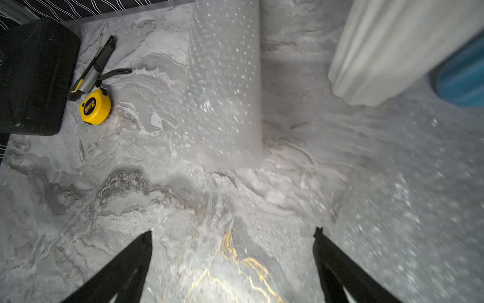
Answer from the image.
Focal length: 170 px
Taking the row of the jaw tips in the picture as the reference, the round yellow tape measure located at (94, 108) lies above it.
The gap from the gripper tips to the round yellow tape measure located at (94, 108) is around 14.2 inches.
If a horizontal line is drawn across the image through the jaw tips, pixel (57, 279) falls below it.
